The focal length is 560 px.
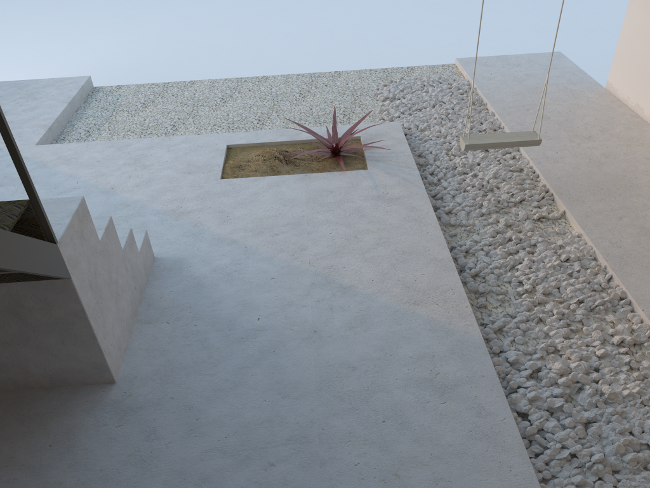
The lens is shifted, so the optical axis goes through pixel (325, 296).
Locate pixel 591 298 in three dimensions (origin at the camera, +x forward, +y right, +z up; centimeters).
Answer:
(284, 135, -1)

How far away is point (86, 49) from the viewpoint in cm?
900

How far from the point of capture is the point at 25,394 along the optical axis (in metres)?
2.42

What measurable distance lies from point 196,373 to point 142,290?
683 millimetres

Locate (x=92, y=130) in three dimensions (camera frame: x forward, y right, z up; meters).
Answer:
(4.86, -2.02, 1.44)

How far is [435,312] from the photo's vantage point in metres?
2.70

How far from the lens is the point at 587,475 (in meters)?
2.11

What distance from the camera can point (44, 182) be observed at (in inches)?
154

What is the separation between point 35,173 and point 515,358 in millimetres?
3499

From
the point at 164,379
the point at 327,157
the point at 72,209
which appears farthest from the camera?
the point at 327,157

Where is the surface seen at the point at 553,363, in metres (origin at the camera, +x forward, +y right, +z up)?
(2.56, 1.05, -0.30)

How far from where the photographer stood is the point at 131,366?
2.51 metres

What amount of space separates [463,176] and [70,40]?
27.7 ft

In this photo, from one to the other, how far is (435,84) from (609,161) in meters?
1.96

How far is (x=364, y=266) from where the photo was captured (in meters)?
3.00

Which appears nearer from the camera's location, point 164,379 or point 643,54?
point 164,379

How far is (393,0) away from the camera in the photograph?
10.5 meters

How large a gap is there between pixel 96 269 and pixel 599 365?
7.27ft

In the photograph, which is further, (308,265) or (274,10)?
(274,10)

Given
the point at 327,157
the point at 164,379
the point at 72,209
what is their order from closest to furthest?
the point at 72,209
the point at 164,379
the point at 327,157

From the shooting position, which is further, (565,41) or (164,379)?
(565,41)

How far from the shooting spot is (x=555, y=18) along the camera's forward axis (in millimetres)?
9143

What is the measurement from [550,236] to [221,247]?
1.94 meters
